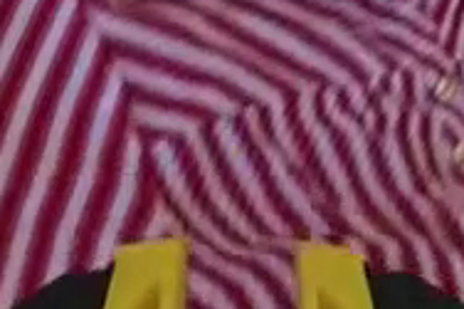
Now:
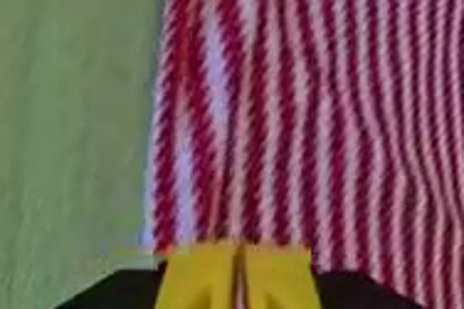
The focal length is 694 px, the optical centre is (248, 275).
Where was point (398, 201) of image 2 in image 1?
out of view
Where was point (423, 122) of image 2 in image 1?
out of view
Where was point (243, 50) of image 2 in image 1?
out of view
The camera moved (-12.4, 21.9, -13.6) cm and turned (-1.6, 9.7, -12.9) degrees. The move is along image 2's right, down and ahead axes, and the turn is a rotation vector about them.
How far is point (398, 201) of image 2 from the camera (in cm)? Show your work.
In image 1: out of view, so can't triangulate
Depth by eye ≈ 35.0 cm
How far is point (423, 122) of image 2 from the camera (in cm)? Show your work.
In image 1: out of view, so can't triangulate
Depth by eye ≈ 36.8 cm
